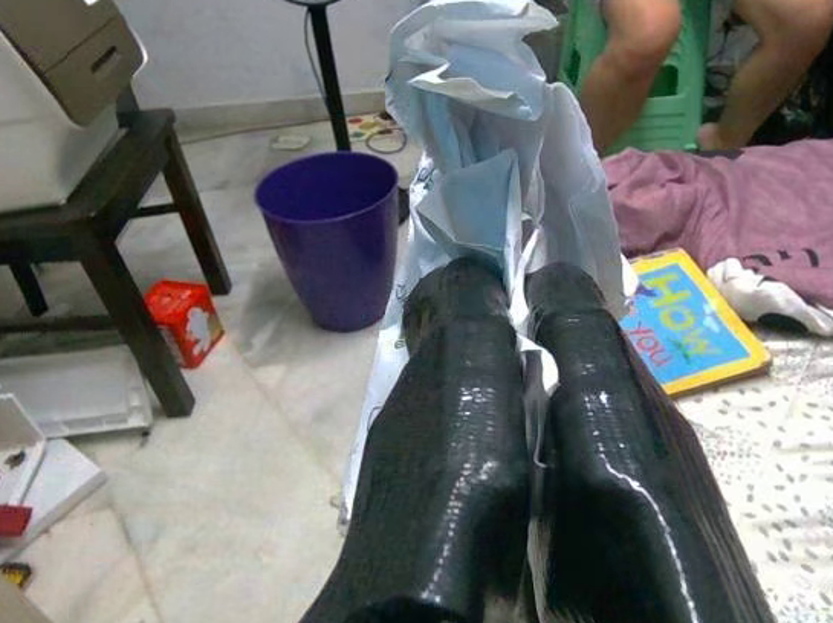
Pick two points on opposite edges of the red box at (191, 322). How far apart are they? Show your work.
Real span: about 15.9 cm
Edge pixels: (165, 279), (210, 353)
Apparent span = sqrt((210 - 165)^2 + (353 - 279)^2) = 87 px
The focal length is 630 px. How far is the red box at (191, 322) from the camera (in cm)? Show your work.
Depth = focal length * real span / apparent span = 630 * 15.9 / 87 = 115.1 cm
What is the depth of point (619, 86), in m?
1.125
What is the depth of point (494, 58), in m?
0.096
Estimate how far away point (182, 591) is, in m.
0.838
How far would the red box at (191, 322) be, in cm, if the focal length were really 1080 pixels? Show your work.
Depth = focal length * real span / apparent span = 1080 * 15.9 / 87 = 197.4 cm
